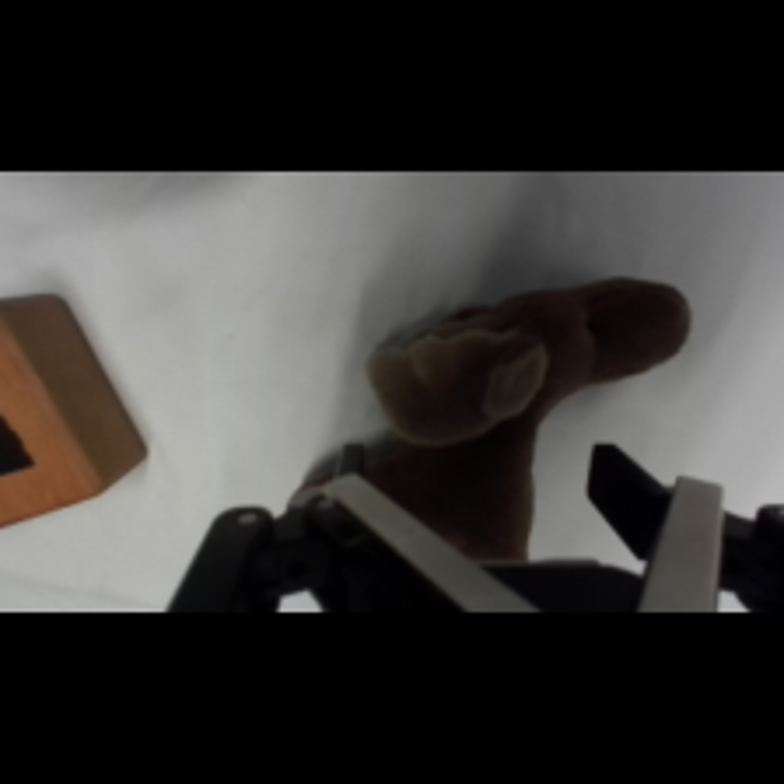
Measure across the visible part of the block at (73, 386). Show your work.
Physical size ≈ 8.3 cm
Endpoints: (73, 313), (73, 502)
Apparent size = 502 - 313 = 189 px
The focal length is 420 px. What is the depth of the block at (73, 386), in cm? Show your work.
Distance from the camera = focal length · physical size / apparent size = 420 · 8.3 / 189 = 18.4 cm
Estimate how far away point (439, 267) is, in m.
0.181
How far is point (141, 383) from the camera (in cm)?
19.7
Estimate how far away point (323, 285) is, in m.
0.184
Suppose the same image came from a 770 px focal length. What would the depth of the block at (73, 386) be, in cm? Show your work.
Distance from the camera = focal length · physical size / apparent size = 770 · 8.3 / 189 = 33.8 cm
